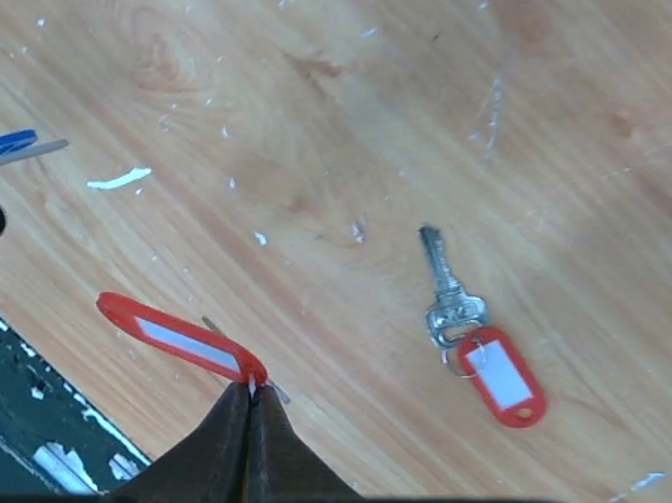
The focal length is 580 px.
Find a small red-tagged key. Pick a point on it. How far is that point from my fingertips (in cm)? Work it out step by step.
Where the fingertips would meet: pixel (251, 399), depth ~ 14.9 cm
Small red-tagged key: pixel (511, 393), depth ~ 23.9 cm
Forward = object depth - fingertip depth = 23.9 - 14.9 = 9.0 cm
Right of the fingertips ~ 10.5 cm
Down from the fingertips ~ 0.9 cm
Distance = sqrt(forward**2 + right**2 + down**2) = sqrt(9.0**2 + 10.5**2 + 0.9**2) = 13.9 cm
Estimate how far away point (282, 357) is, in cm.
26.7
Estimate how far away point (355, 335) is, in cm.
25.3
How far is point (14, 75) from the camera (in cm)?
25.9
